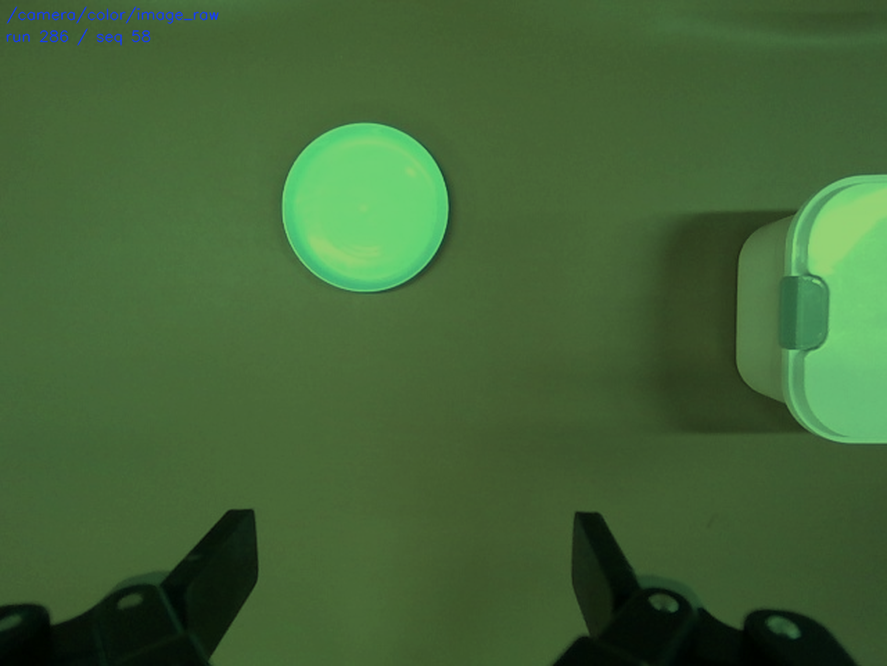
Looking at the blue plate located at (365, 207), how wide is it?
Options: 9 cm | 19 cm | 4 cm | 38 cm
19 cm

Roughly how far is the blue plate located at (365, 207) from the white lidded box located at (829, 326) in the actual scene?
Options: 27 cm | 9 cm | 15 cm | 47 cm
47 cm

